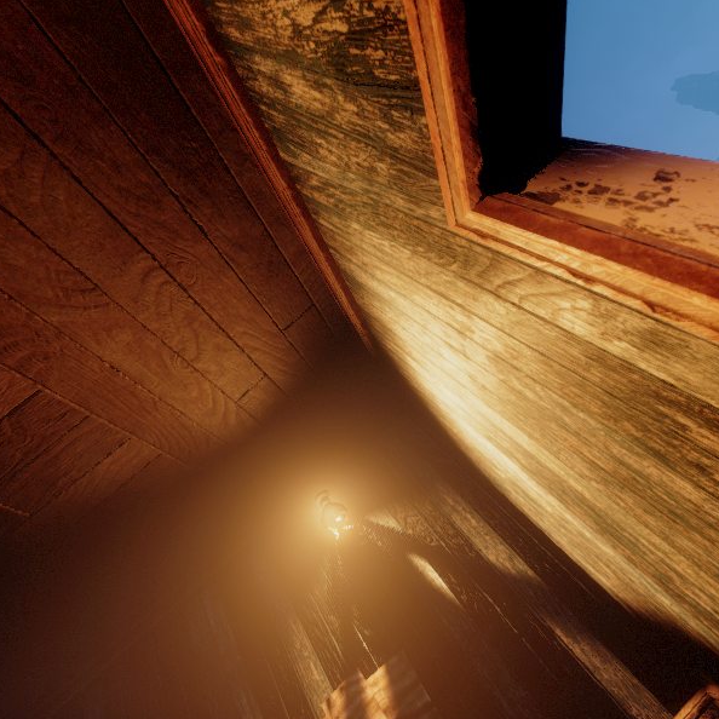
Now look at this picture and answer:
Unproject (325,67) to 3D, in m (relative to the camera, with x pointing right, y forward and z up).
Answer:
(-0.11, 1.24, 0.94)

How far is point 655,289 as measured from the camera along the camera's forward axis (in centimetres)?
73

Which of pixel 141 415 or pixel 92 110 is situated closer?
pixel 92 110

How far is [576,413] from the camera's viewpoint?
1.46 metres

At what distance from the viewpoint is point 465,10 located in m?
0.68

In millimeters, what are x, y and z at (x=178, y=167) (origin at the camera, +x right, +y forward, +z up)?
(-975, 2067, 1031)

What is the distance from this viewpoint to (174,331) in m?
2.53

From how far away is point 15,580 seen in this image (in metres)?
2.84

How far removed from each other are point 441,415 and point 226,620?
2846 mm

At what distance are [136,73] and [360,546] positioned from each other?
3731mm

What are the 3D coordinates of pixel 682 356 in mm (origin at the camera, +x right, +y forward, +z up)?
(734, 897, 7)

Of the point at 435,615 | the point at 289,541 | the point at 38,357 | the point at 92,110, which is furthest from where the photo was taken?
the point at 289,541

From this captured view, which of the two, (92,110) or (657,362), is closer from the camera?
(657,362)

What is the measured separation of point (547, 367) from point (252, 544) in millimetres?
3675

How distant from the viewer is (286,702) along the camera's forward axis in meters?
3.15

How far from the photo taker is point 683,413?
3.33ft

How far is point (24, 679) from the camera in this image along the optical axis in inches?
136

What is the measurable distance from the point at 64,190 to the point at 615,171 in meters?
2.26

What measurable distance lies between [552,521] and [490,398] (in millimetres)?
1329

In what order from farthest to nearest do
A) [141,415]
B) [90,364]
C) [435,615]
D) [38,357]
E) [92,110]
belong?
[435,615], [141,415], [90,364], [38,357], [92,110]

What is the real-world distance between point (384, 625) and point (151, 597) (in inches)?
93.7

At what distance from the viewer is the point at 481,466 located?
3446mm

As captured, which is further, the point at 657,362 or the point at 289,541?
the point at 289,541
